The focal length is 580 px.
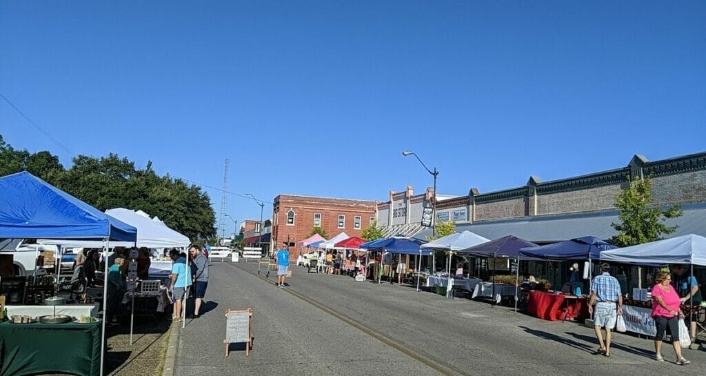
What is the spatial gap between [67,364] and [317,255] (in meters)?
46.0

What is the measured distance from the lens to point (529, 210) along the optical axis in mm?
31625

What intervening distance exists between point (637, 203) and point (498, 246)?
16.0 ft

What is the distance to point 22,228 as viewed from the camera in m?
7.89

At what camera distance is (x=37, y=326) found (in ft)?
25.4

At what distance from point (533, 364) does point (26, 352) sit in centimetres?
786

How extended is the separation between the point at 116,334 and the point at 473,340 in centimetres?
740

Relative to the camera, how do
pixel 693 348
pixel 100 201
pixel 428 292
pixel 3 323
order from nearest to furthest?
1. pixel 3 323
2. pixel 693 348
3. pixel 428 292
4. pixel 100 201

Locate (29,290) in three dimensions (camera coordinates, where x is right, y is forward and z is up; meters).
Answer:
(-8.53, 15.27, -2.69)

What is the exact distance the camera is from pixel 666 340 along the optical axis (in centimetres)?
1438

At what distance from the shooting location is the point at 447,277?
2627cm

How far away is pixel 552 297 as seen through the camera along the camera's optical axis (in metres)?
17.5

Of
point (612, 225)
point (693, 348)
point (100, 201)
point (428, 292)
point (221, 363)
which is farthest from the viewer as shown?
point (100, 201)

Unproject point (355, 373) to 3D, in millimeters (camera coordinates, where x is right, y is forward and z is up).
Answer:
(36, 8656, -2776)

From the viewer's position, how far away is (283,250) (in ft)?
84.6

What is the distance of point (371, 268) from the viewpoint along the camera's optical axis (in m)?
37.6

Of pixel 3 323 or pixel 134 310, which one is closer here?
pixel 3 323

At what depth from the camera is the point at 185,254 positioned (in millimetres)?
14172

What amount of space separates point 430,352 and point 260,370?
3.44m

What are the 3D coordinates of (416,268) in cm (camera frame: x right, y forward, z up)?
(410, 3756, -524)

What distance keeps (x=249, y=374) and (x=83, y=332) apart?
237 cm

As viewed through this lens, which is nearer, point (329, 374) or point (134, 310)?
point (329, 374)
